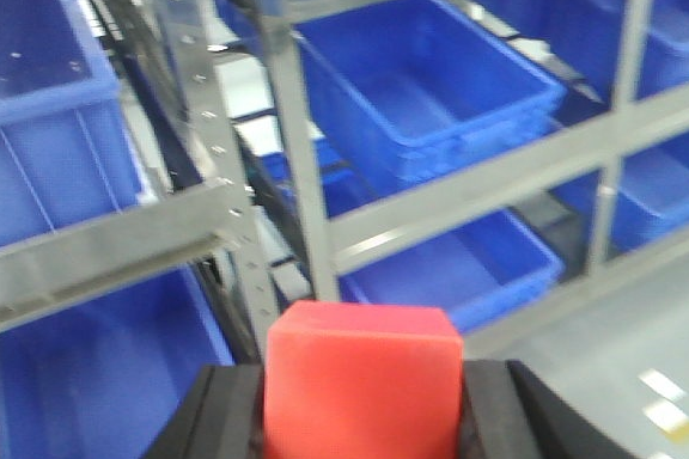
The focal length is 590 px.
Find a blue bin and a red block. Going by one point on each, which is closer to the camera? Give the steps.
Blue bin: at (91, 377), depth: about 121.0 cm
Red block: at (365, 377), depth: about 10.2 cm
Compare the depths: 10.2 < 121.0
Answer: red block
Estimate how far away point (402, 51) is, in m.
1.26
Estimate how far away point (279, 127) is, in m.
0.79
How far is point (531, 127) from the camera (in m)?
1.03
